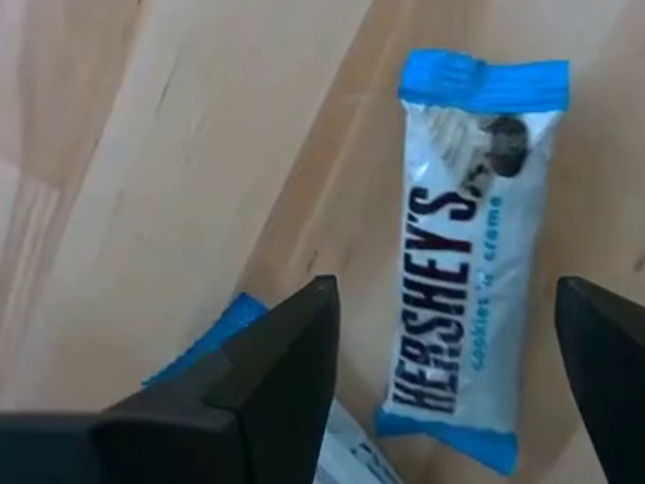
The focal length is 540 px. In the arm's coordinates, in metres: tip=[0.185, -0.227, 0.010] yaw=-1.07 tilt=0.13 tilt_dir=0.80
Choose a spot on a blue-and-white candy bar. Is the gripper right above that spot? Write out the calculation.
Blue-and-white candy bar: pixel (466, 258)
Going straight down, the gripper lands at: (450, 296)
Error right in the image ~ 0.003 m
Error up in the image ~ 0.008 m
Image right, in the arm's axes = (cos(yaw), sin(yaw)) = (cos(-1.07), sin(-1.07)) = (0.480, -0.877)
Image up, in the arm's axes = (-sin(yaw), cos(yaw)) = (0.877, 0.480)
Move = error right * image right + error up * image up = 0.003 * (0.480, -0.877) + 0.008 * (0.877, 0.480) = (0.008, 0.001) m
Target = tip + move = (0.185, -0.227) + (0.008, 0.001) = (0.193, -0.226) m
Distance to move = sqrt(0.008**2 + 0.001**2) = 0.008 m
Lined up (within 0.02 m)? 0.008 < 0.02, so yes
